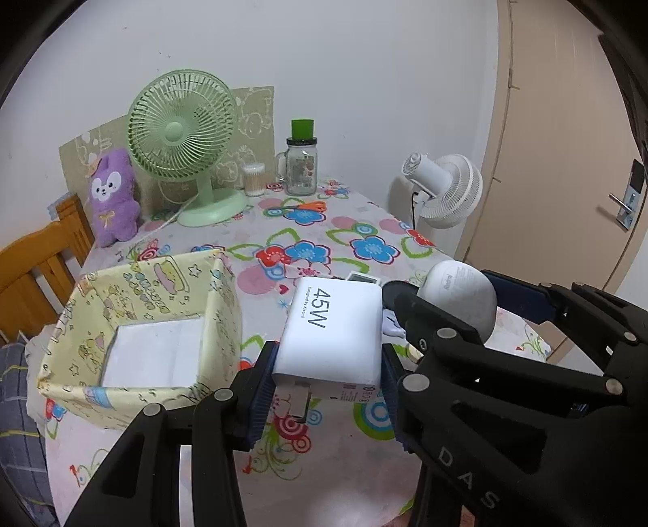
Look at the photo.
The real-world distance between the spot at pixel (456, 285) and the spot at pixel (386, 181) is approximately thirty-three inches.
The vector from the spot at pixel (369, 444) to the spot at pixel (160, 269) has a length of ten inches.
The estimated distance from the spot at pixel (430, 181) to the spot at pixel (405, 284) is twenty-two inches.
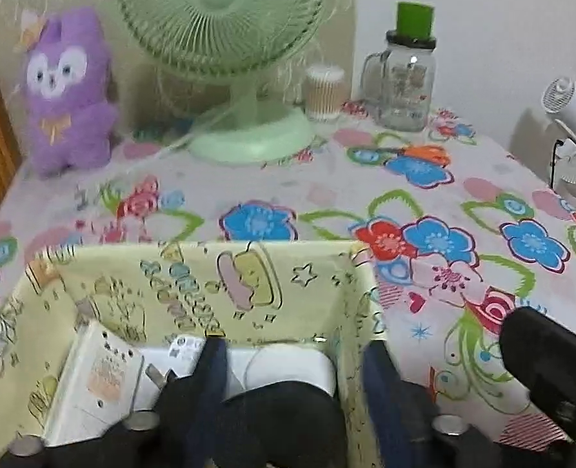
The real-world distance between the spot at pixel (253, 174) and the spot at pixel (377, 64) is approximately ten inches.
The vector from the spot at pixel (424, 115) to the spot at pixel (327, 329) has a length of sixteen inches.
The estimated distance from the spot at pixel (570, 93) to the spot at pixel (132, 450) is thirty-three inches.
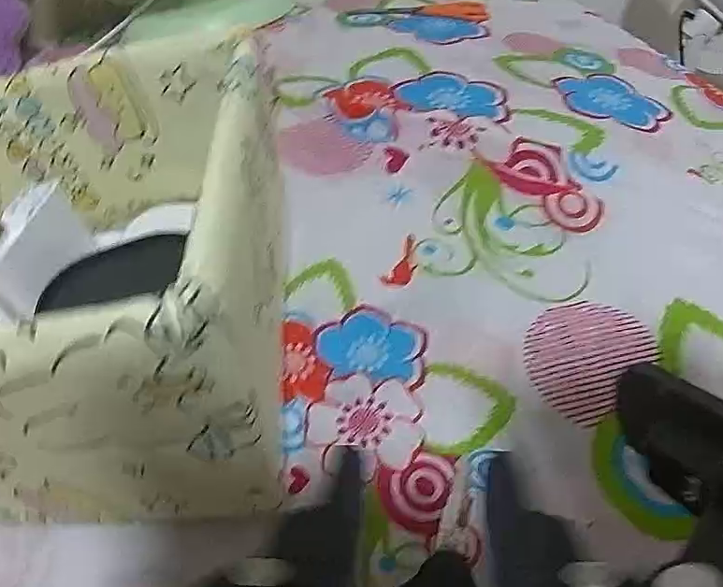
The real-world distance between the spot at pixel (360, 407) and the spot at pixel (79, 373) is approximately four inches.
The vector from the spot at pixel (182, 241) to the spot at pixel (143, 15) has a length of fifteen inches.
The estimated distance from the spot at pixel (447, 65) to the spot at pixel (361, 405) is eleven inches.
